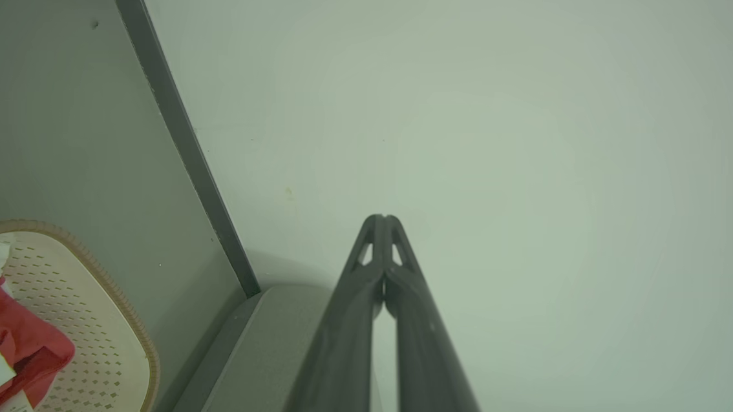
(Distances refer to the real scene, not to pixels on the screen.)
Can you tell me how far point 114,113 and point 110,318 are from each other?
13.09 inches

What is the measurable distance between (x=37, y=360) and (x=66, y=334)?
3.6cm

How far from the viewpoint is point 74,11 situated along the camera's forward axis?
18.14 inches

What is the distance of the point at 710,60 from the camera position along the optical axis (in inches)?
13.67

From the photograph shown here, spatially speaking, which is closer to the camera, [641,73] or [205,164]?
[641,73]

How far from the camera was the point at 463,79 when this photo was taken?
17.62 inches

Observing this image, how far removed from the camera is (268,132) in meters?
0.591

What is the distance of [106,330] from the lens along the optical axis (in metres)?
0.352

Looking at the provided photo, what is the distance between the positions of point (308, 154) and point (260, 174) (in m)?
0.116

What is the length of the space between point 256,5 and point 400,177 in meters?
0.355

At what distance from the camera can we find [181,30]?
51.8 cm

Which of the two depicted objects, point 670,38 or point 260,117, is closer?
point 670,38

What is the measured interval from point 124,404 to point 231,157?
1.395ft

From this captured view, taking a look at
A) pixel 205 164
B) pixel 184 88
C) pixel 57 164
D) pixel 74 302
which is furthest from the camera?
pixel 205 164

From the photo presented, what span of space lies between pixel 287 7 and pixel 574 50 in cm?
41.7

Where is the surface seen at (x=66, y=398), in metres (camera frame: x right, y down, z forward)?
(-0.380, 0.243, 0.377)

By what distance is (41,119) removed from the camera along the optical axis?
0.424 metres

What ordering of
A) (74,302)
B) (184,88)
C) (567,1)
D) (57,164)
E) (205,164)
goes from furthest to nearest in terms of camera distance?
(205,164) → (184,88) → (57,164) → (567,1) → (74,302)

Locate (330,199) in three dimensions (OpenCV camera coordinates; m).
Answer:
(-0.070, -0.012, 0.627)

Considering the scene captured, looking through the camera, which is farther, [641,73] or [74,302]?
[641,73]

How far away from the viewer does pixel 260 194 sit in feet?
2.169

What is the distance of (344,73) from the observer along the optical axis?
1.676 ft

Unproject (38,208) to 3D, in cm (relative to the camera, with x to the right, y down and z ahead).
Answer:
(-43.9, 0.3, 41.3)
